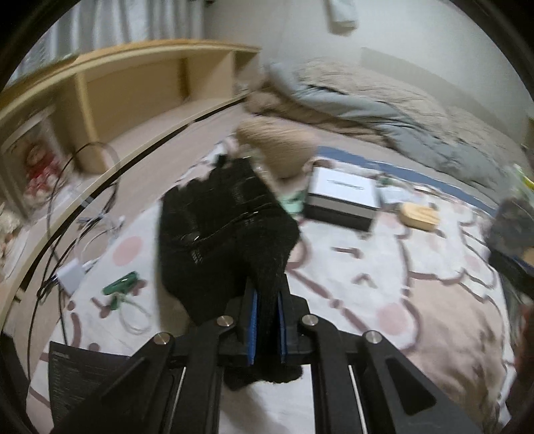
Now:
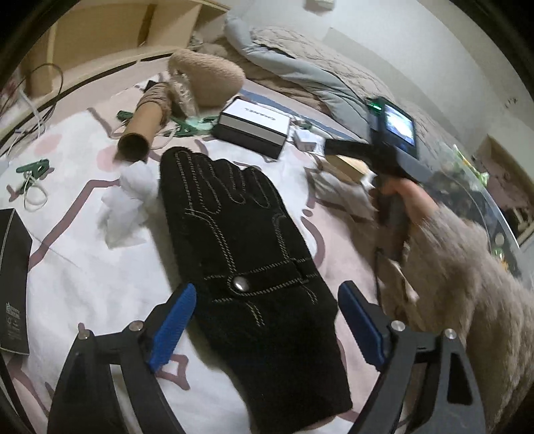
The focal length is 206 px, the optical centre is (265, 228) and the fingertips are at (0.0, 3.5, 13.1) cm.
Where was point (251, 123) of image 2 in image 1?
[341, 201]
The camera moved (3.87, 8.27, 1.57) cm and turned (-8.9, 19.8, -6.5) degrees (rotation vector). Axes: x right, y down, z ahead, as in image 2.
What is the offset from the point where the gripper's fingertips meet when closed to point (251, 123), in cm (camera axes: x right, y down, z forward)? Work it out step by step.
Same point in image 1: (341, 201)
Lens distortion: too large to triangulate
Estimated depth ~ 28.8 cm
Right of the camera ~ -2.2 cm
Down from the camera ~ -16.3 cm
Offset = (right, down, depth) - fingertips = (-2.2, -16.3, 28.8) - (0.0, 3.5, 13.1) = (-2.2, -19.8, 15.7) cm
Between the fingers? no
